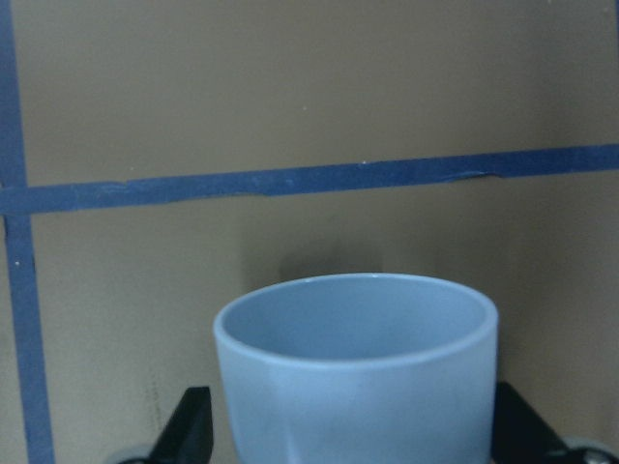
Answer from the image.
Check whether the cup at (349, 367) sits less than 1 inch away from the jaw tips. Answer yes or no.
No
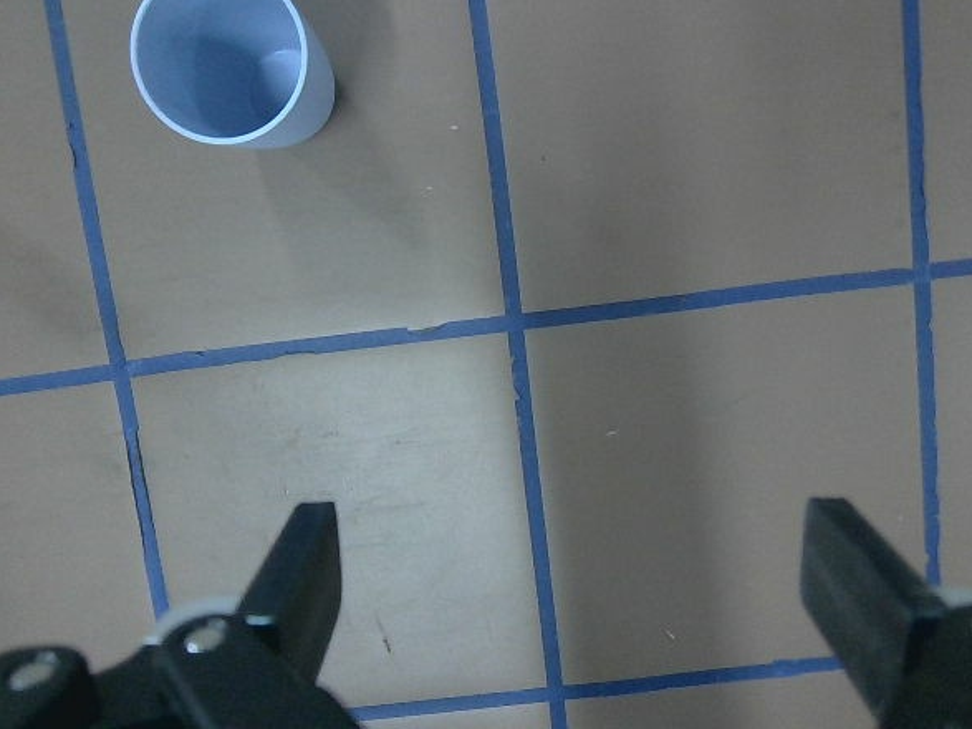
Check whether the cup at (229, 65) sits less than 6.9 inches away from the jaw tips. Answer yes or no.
No
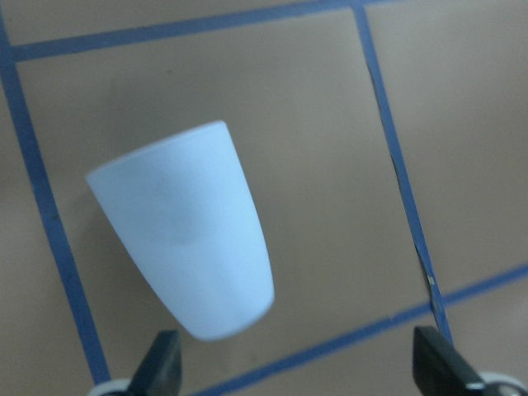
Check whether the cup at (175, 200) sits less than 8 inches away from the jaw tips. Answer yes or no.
Yes
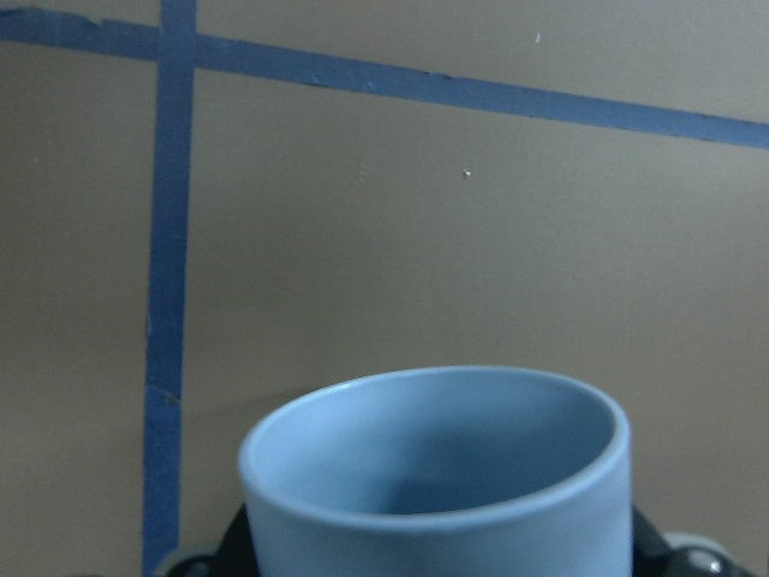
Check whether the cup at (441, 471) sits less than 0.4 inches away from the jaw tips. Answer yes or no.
No
